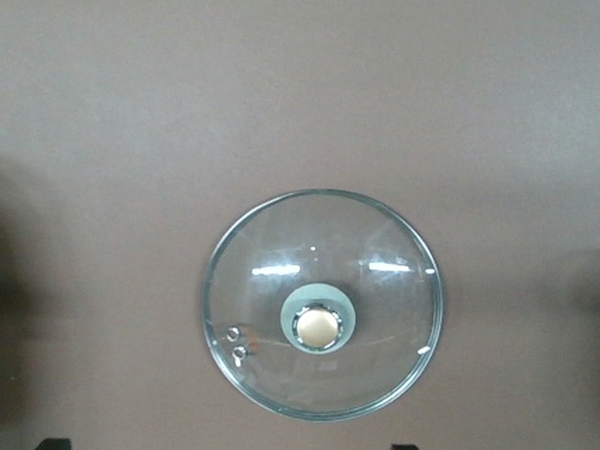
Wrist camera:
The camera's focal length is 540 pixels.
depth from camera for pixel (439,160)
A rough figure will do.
21 inches
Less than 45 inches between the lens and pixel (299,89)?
yep
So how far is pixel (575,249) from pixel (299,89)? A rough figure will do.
12 inches
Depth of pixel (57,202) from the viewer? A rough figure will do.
21 inches
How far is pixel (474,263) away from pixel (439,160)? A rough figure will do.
4 inches
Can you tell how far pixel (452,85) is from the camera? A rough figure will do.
20 inches
